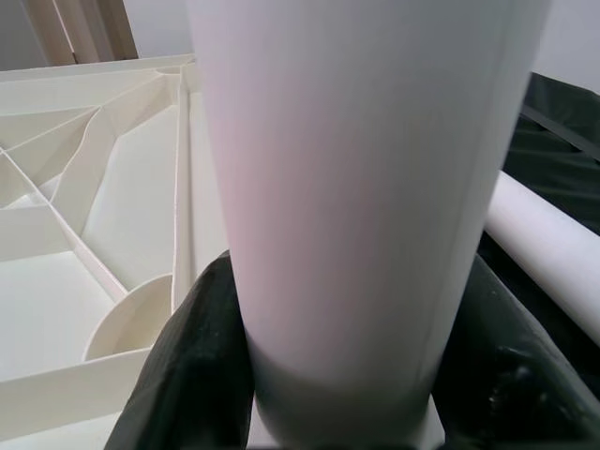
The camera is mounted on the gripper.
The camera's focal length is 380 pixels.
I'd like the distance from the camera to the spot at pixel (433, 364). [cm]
6.1

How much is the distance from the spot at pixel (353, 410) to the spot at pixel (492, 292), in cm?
3.0

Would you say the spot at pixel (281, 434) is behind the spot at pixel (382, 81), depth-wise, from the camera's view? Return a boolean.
true

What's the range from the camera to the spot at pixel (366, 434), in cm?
6.6

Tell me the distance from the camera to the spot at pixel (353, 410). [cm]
6.1

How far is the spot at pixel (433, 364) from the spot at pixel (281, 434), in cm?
3.2

